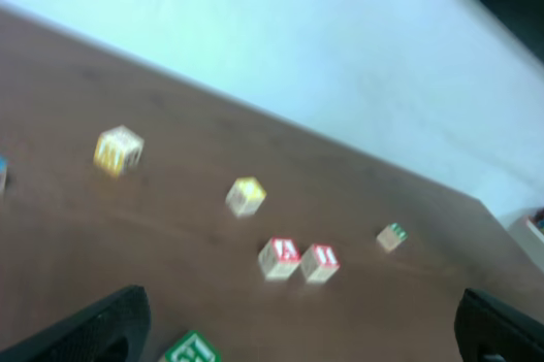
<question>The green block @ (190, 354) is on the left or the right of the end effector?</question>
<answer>left</answer>
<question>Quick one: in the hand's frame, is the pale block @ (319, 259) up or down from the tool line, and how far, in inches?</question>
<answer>down: 6.4</answer>
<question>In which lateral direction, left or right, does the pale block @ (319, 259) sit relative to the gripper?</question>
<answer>right</answer>
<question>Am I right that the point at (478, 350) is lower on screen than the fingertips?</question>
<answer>yes</answer>
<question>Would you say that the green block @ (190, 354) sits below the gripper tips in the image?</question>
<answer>yes</answer>
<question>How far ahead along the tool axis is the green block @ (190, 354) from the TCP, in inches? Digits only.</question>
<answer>3.1</answer>
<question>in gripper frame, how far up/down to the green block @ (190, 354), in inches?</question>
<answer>down: 5.0</answer>
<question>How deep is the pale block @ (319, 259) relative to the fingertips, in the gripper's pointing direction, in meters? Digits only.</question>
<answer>0.226</answer>
